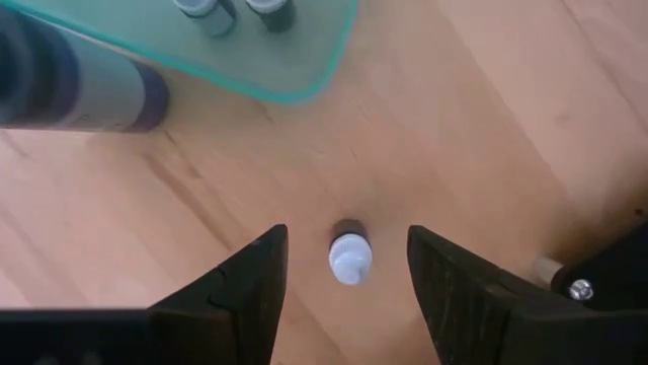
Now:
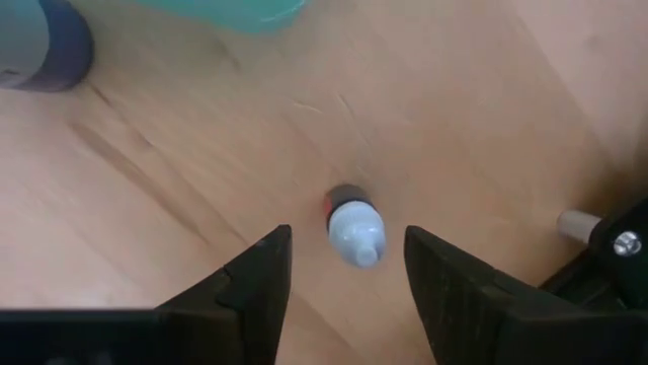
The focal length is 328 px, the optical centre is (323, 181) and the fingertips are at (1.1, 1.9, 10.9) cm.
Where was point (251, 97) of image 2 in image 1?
[280, 146]
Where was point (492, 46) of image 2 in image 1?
[476, 116]
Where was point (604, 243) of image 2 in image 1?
[563, 286]
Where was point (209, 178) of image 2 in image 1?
[241, 205]
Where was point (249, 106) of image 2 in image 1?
[277, 153]
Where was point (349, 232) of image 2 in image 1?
[344, 258]
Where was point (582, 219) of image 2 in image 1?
[550, 265]
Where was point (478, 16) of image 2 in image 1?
[465, 93]
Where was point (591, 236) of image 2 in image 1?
[553, 279]
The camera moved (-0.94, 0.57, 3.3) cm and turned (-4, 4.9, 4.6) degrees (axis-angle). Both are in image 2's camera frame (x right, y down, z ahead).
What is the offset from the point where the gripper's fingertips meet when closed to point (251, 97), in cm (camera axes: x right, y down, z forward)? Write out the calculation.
Same point in image 1: (280, 146)
Lens distortion: small
Corrected for the turn = (280, 146) rotated by (4, -4.9, -4.6) degrees = (247, 127)
Shift in y = 127 - 97 = 30 px
Pixels from centre = 127 - 181 = -54 px
Depth = (focal length * move down - pixels from centre * move ahead) / shift = (328 * 0.57 - (-54) * 3.3) / 30 = (186.96 - (-178.2)) / 30 = 365.16 / 30 = 12.2 cm
Right of the camera = (x - centre x) * depth / focal length = (251 - 323) * 12.2 / 328 = -2.7 cm
Down from the camera = (y - centre y) * depth / focal length = (97 - 181) * 12.2 / 328 = -3.1 cm
From the fingertips = (right, down, depth) - fingertips = (-2.7, -3.1, 12.2) - (1.1, 1.9, 10.9) = (-3.8, -5.0, 1.3) cm
Between the fingers? no
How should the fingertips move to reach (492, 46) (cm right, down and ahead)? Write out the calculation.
Same point in image 1: (476, 116)
Lens distortion: small
Corrected for the turn = (476, 116) rotated by (4, -4.9, -4.6) degrees = (439, 84)
Shift in x = 439 - 492 = -53 px
Pixels from centre = 439 - 323 = 116 px
Depth = (focal length * move right - pixels from centre * move ahead) / shift = (328 * (-0.94) - 116 * 3.3) / (-53) = (-308.32 - 382.8) / (-53) = -691.12 / (-53) = 13.0 cm
Right of the camera = (x - centre x) * depth / focal length = (492 - 323) * 13.0 / 328 = 6.7 cm
Down from the camera = (y - centre y) * depth / focal length = (46 - 181) * 13.0 / 328 = -5.4 cm
From the fingertips = (right, down, depth) - fingertips = (6.7, -5.4, 13.0) - (1.1, 1.9, 10.9) = (5.6, -7.3, 2.1) cm
Between the fingers? no
